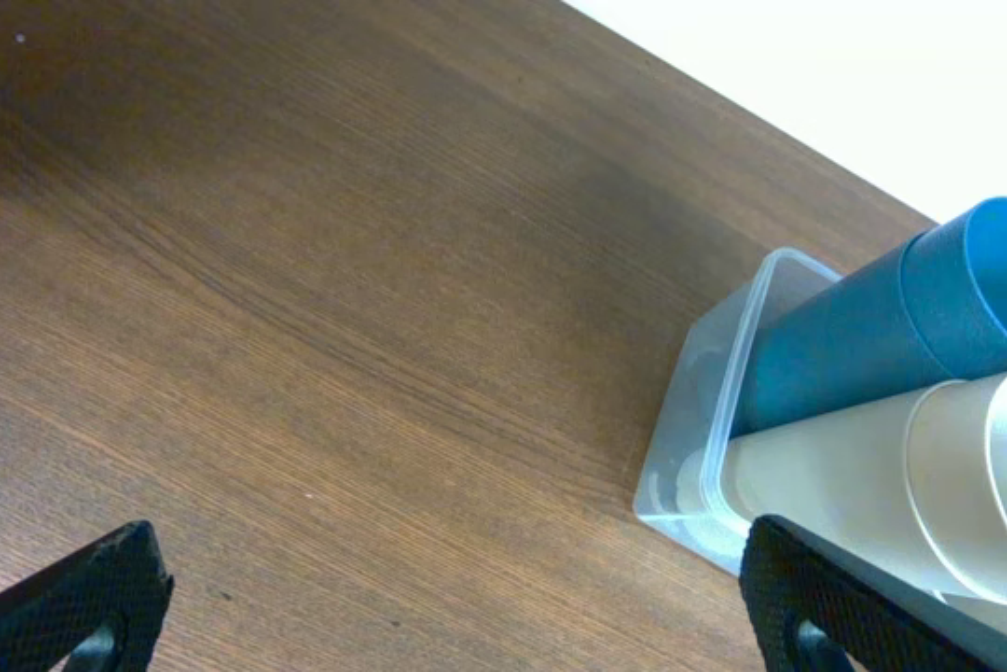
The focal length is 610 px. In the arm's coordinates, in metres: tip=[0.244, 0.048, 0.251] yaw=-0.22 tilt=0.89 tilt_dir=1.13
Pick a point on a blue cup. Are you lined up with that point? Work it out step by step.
Blue cup: pixel (937, 316)
Going straight down, the gripper lands at: (328, 581)
Offset right in the image ~ 0.242 m
Offset up in the image ~ 0.108 m
Image right, in the arm's axes = (cos(yaw), sin(yaw)) = (cos(-0.22), sin(-0.22)) = (0.976, -0.218)
Image up, in the arm's axes = (-sin(yaw), cos(yaw)) = (0.218, 0.976)
Move = offset right * image right + offset up * image up = 0.242 * (0.976, -0.218) + 0.108 * (0.218, 0.976) = (0.260, 0.053) m
Goal = tip + move = (0.244, 0.048) + (0.260, 0.053) = (0.504, 0.101) m
Distance to move = sqrt(0.260**2 + 0.053**2) = 0.265 m
Lined up (within 0.02 m)? 0.265 >= 0.02, so no
